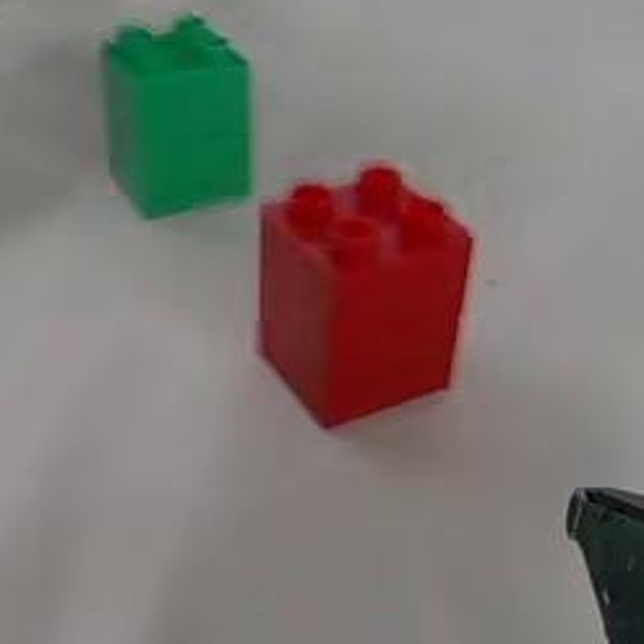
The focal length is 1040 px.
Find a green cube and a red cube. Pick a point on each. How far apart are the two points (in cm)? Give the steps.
Green cube: pixel (178, 87), depth ≈ 25.3 cm
Red cube: pixel (368, 256), depth ≈ 18.7 cm
Difference across the image ≈ 6.4 cm
Depth difference = 25.3 − 18.7 = 6.6 cm
Distance = √(difference across the image² + depth difference²) = √(6.4² + 6.6²) = 9.2 cm
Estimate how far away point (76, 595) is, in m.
0.179
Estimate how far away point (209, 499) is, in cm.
19.4
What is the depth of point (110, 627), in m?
0.173
